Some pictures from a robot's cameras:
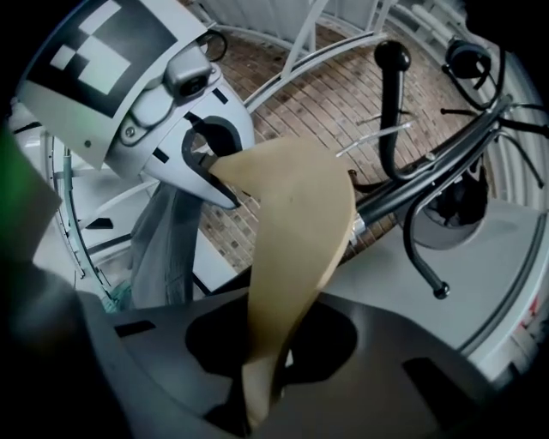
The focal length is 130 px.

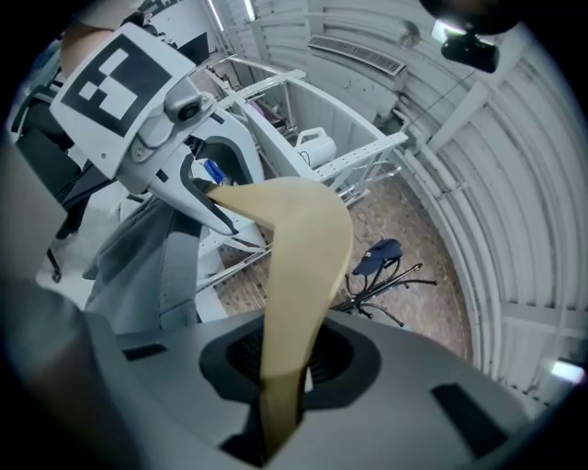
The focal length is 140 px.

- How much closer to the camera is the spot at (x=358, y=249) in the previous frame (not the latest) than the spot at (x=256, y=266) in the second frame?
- 0.557 meters
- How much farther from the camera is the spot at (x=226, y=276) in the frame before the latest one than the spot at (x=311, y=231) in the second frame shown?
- 0.683 meters
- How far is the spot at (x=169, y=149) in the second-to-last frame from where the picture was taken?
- around 0.068 meters
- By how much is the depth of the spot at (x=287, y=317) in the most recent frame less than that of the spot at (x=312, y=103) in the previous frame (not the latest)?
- 0.388 meters
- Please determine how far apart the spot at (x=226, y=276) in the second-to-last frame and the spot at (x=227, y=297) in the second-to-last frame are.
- around 0.820 meters
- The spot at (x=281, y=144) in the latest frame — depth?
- around 0.529 meters
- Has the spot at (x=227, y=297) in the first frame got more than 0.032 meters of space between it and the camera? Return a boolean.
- true
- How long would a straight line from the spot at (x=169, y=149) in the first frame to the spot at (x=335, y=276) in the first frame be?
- around 0.601 meters
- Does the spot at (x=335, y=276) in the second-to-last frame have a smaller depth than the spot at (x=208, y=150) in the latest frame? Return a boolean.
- false
